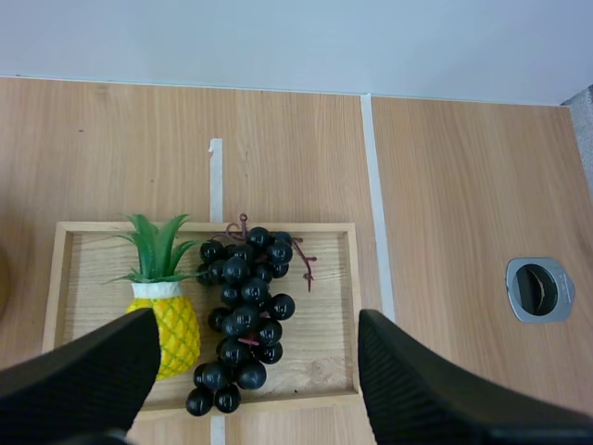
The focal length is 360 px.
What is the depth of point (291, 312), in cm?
28.4
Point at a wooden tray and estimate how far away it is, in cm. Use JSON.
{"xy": [316, 375], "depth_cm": 32.2}
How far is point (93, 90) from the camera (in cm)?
35.6
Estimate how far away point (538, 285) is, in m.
0.38
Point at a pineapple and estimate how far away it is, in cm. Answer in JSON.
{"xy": [155, 285], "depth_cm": 26.7}
